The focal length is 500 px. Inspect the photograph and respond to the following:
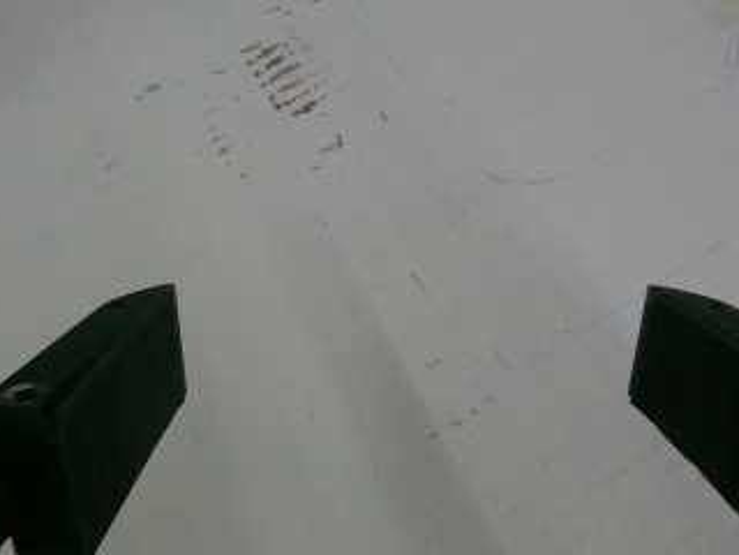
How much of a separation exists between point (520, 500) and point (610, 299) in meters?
0.101

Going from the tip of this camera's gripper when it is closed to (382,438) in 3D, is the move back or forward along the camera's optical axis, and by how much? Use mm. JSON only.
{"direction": "forward", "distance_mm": 106}

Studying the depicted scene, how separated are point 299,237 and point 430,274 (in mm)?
71

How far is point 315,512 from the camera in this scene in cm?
20.8

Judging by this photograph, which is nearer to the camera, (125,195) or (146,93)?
(125,195)

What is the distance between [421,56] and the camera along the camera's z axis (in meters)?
0.307

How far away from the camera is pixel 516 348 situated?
0.230 meters

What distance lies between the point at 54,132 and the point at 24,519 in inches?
12.18

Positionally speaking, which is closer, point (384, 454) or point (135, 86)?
point (384, 454)

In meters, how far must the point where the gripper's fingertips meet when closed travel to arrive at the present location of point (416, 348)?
0.124

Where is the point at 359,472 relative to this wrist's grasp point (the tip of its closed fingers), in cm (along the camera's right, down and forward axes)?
(-1.1, 7.5, 10.1)

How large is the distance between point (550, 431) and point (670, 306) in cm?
14.3

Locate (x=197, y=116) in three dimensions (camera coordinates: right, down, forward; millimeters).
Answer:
(-104, -97, 301)

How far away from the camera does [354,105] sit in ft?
0.968

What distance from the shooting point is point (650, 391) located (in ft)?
0.311

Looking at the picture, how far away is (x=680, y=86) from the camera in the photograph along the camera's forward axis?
0.284m

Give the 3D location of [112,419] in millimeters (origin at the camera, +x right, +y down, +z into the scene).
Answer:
(-37, 21, 72)

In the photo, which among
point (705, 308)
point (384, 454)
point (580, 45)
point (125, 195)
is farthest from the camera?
point (580, 45)

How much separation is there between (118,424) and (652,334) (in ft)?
0.303

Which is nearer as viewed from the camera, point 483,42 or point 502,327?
point 502,327

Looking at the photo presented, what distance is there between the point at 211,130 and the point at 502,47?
0.182 meters

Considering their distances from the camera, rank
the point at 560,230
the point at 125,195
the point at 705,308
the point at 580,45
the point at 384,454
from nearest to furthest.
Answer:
the point at 705,308, the point at 384,454, the point at 560,230, the point at 125,195, the point at 580,45

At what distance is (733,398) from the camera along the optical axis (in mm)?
77

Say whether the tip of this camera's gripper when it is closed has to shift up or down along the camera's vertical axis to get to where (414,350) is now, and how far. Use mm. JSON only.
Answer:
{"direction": "down", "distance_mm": 25}

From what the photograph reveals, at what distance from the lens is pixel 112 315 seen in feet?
0.269

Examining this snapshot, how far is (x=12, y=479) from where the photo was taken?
61 millimetres

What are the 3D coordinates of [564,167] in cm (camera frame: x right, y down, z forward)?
(10.3, -5.8, 26.8)
